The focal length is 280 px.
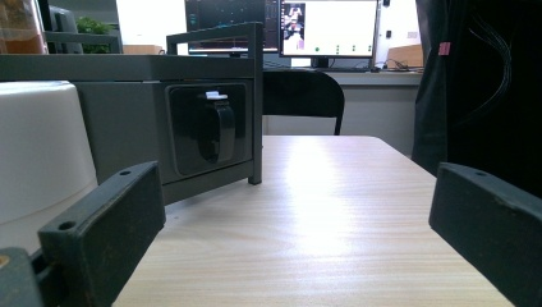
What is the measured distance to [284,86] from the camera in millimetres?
992

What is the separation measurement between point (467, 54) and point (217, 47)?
1395 millimetres

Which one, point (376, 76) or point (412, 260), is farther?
point (376, 76)

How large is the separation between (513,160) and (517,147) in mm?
55

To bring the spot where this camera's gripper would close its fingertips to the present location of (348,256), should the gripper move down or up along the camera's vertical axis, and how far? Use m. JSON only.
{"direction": "down", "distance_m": 0.067}

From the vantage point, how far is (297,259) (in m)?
0.20

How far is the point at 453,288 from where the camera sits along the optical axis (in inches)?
6.88

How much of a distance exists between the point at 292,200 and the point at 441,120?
1211 millimetres

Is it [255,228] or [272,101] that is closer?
[255,228]

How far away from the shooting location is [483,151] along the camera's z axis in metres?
1.17

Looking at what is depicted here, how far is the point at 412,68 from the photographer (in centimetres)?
172.9

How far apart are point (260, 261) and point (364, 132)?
158.0 centimetres

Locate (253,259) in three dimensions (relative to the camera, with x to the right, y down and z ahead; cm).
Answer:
(-1.1, 7.5, 19.9)

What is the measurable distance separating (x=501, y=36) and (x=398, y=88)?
51.2cm

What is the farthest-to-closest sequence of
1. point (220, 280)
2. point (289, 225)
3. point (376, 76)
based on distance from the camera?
point (376, 76) → point (289, 225) → point (220, 280)

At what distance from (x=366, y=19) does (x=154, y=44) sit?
10.778 feet

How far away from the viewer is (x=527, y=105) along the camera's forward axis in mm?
1046

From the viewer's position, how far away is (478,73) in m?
1.16

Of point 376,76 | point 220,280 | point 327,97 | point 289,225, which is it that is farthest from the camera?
point 376,76

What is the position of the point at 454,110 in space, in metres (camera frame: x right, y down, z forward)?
(0.817, -0.194, 1.219)

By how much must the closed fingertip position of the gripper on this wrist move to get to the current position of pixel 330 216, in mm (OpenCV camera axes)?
(48, 51, 150)

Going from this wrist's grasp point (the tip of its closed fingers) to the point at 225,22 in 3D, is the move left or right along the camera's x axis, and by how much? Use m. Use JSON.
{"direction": "left", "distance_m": 0.295}

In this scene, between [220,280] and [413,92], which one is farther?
[413,92]

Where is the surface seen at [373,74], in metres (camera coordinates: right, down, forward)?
(0.585, -0.447, 1.556)

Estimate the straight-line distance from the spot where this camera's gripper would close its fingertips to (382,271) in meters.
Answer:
0.13

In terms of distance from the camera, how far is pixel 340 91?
3.213 ft

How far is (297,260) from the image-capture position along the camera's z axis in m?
0.20
